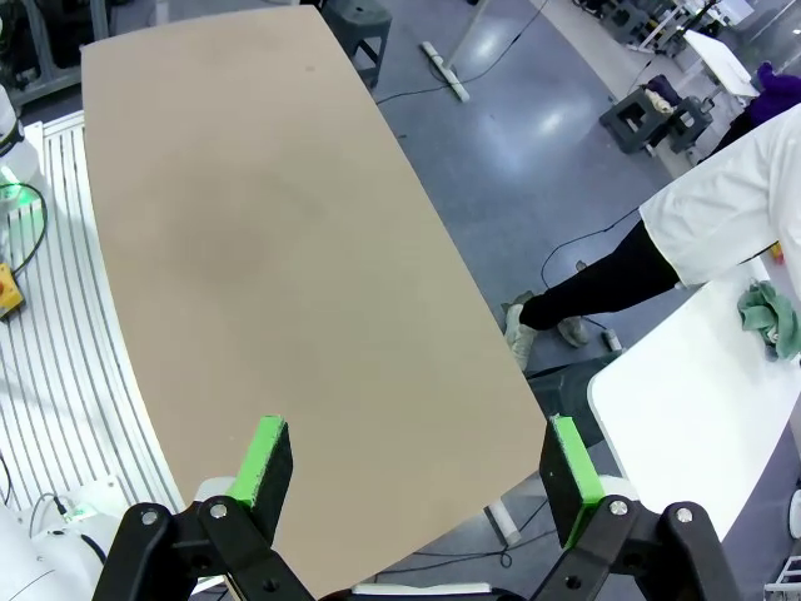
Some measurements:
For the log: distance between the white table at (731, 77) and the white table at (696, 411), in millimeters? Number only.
2843
